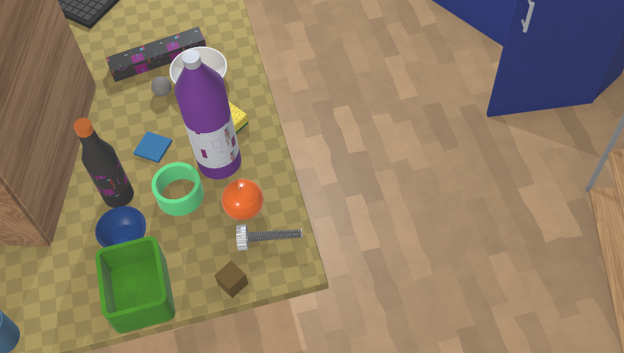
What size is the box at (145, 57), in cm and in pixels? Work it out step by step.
Real span ≈ 21.2 cm
Opposite edges: (110, 69), (203, 38)
Span in the image = √((203 - 110)² + (69 - 38)²) = 98 px
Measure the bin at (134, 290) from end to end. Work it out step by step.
Real span ≈ 15.3 cm
Opposite edges: (126, 242), (141, 327)
Span in the image = √((141 - 126)² + (327 - 242)²) = 86 px
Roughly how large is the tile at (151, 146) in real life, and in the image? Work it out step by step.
Real span ≈ 5.9 cm
Opposite edges: (139, 142), (165, 151)
Span in the image = √((165 - 139)² + (151 - 142)²) = 28 px
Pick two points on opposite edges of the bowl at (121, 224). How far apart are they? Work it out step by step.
Real span ≈ 9.3 cm
Opposite edges: (95, 231), (144, 218)
Span in the image = √((144 - 95)² + (231 - 218)²) = 51 px
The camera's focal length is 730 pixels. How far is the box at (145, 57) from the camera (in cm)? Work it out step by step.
Distance from the camera = focal length · real span / span in the image = 730 · 21.2 / 98 = 157.9 cm
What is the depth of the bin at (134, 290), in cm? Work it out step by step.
Distance from the camera = focal length · real span / span in the image = 730 · 15.3 / 86 = 129.9 cm
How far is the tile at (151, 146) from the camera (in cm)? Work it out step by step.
Distance from the camera = focal length · real span / span in the image = 730 · 5.9 / 28 = 153.8 cm
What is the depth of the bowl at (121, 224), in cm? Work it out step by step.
Distance from the camera = focal length · real span / span in the image = 730 · 9.3 / 51 = 133.1 cm
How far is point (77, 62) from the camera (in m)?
1.489
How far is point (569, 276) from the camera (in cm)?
200.4
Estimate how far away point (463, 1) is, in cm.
247.2
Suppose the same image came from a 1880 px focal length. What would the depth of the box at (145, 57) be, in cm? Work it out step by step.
Distance from the camera = focal length · real span / span in the image = 1880 · 21.2 / 98 = 406.7 cm
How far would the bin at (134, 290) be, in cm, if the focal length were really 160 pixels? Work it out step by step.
Distance from the camera = focal length · real span / span in the image = 160 · 15.3 / 86 = 28.5 cm
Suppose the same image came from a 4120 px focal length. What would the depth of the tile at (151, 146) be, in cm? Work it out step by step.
Distance from the camera = focal length · real span / span in the image = 4120 · 5.9 / 28 = 868.1 cm
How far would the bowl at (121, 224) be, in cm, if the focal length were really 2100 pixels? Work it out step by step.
Distance from the camera = focal length · real span / span in the image = 2100 · 9.3 / 51 = 382.9 cm
